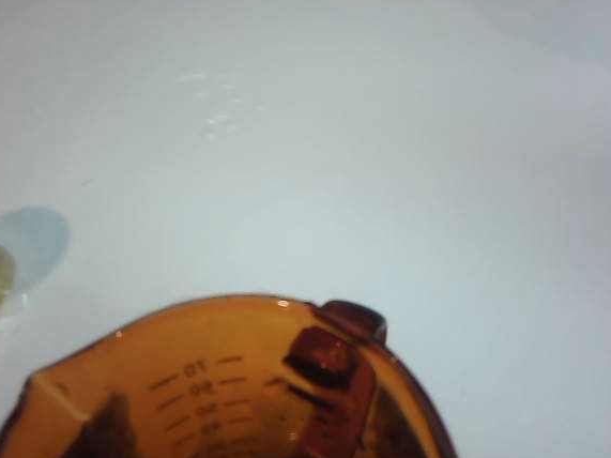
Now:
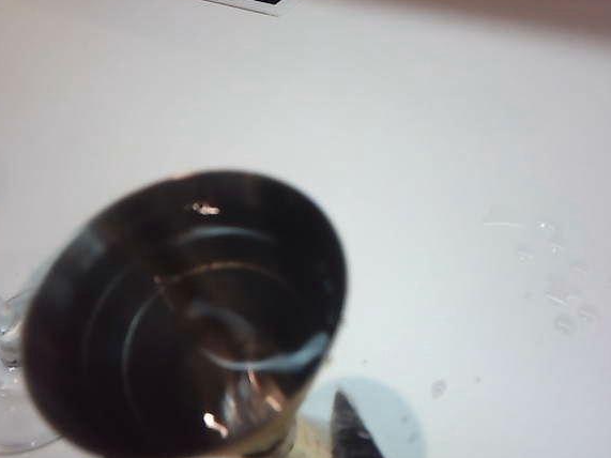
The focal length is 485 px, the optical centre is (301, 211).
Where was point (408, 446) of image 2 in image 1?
[43, 222]
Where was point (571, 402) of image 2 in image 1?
[185, 180]
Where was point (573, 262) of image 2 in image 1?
[228, 96]
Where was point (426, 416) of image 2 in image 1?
[67, 203]
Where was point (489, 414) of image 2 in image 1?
[118, 195]
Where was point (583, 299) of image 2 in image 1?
[225, 117]
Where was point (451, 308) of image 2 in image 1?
[118, 135]
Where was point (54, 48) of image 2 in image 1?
out of view
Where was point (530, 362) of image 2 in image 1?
[165, 160]
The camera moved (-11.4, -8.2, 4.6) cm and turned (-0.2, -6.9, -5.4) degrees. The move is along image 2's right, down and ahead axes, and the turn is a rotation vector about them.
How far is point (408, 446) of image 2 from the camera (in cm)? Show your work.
In image 1: (43, 222)
Lens distortion: small
Corrected for the turn = (43, 222) rotated by (0.2, 6.9, 5.4) degrees = (114, 199)
Parallax in x = 114 - 408 = -294 px
Pixels from centre = 114 - 301 = -187 px
Depth = (focal length × move right - pixels from centre × move ahead) / parallax = (485 × (-11.4) - (-187) × 4.6) / (-294) = (-5529 - (-860.2)) / (-294) = -4668.8 / (-294) = 15.9 cm
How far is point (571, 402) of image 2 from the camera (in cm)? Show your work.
In image 1: (185, 180)
Lens distortion: small
Corrected for the turn = (185, 180) rotated by (0.2, 6.9, 5.4) degrees = (249, 171)
Parallax in x = 249 - 571 = -322 px
Pixels from centre = 249 - 301 = -52 px
Depth = (focal length × move right - pixels from centre × move ahead) / parallax = (485 × (-11.4) - (-52) × 4.6) / (-322) = (-5529 - (-239.2)) / (-322) = -5289.8 / (-322) = 16.4 cm
